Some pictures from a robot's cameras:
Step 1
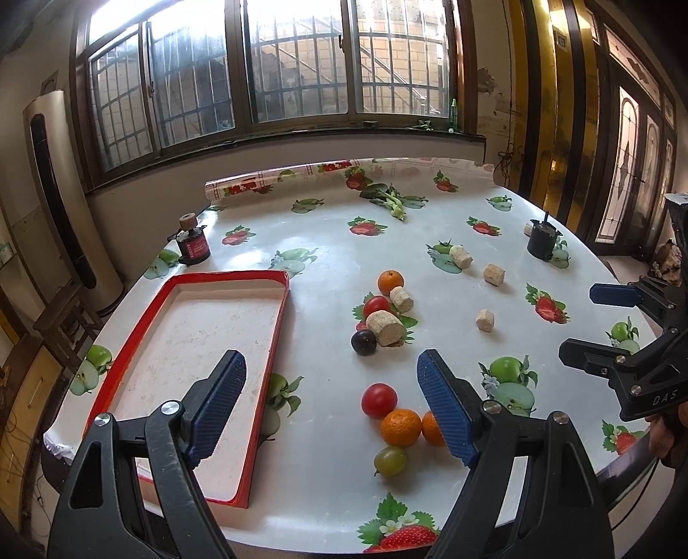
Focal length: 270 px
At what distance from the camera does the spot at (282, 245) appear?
Measured from the camera, the spot at (282, 245) is 486 millimeters away.
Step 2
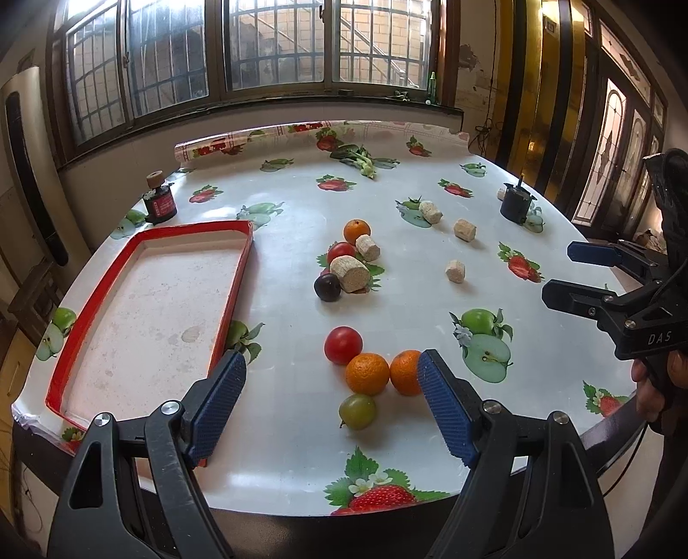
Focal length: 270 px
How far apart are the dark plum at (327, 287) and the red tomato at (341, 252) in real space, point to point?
Measured in 3D, the distance from the dark plum at (327, 287) to the red tomato at (341, 252) is 55 millimeters.
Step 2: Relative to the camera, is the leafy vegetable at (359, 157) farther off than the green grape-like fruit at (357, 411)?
yes
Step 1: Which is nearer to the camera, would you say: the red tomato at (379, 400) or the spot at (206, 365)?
Of the red tomato at (379, 400) and the spot at (206, 365), the camera is closer to the red tomato at (379, 400).
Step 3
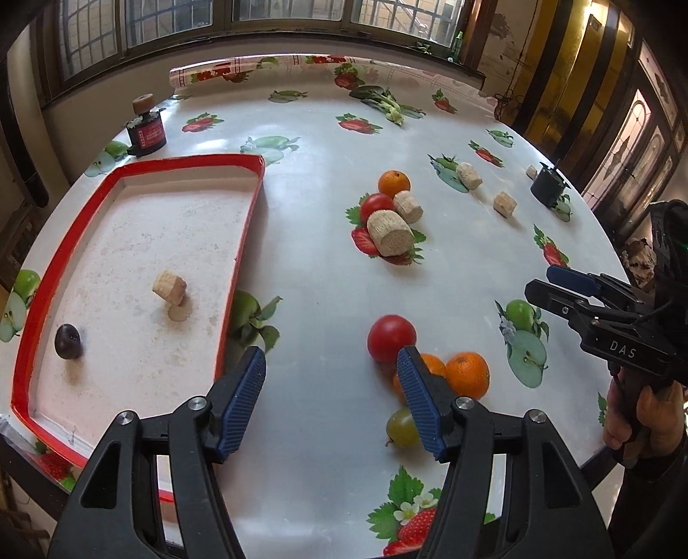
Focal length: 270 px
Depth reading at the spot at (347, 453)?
The estimated depth of the spot at (347, 453) from the camera is 140 millimeters.
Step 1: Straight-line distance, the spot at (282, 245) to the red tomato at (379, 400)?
The vector from the spot at (282, 245) to the red tomato at (379, 400) has a length of 349 millimeters.
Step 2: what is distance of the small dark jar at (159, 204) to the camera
In camera coordinates, the small dark jar at (159, 204) has a depth of 395 millimeters.
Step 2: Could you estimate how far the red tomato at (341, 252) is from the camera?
As far as I can tell, the red tomato at (341, 252) is 302 millimeters from the camera.
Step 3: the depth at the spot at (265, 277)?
The distance from the camera to the spot at (265, 277) is 204 millimeters.
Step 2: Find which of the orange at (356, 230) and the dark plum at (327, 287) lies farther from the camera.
Seen from the camera, of the orange at (356, 230) and the dark plum at (327, 287) the further one is the orange.
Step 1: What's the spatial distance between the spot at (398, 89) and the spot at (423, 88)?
distance from the spot at (398, 89) to the spot at (423, 88) is roughly 167 millimeters
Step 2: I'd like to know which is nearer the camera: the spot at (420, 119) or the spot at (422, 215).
Of the spot at (420, 119) and the spot at (422, 215), the lower depth value goes to the spot at (422, 215).
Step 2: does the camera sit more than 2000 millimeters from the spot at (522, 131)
no
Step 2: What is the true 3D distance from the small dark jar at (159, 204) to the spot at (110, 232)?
The real-world distance between the small dark jar at (159, 204) and the spot at (110, 232) is approximately 1791 millimeters.
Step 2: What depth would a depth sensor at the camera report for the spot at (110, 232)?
The spot at (110, 232) sits 1500 millimeters from the camera.
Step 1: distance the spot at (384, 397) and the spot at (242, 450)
The spot at (384, 397) and the spot at (242, 450) sit about 139 millimeters from each other.
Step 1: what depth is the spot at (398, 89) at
The distance between the lens and the spot at (398, 89) is 1268 millimeters.
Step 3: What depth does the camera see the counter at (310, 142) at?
The z-distance from the camera to the counter at (310, 142) is 331 millimeters.
